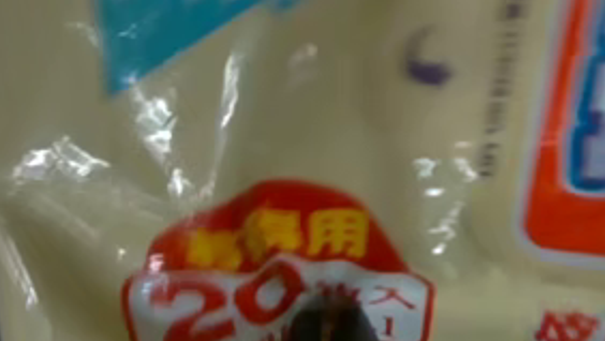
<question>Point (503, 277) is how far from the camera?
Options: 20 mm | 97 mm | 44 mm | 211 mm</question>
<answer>97 mm</answer>
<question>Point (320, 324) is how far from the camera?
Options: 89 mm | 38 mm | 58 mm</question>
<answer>89 mm</answer>
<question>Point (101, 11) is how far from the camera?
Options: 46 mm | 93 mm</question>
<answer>93 mm</answer>
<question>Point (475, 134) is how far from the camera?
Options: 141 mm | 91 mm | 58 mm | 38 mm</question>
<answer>91 mm</answer>
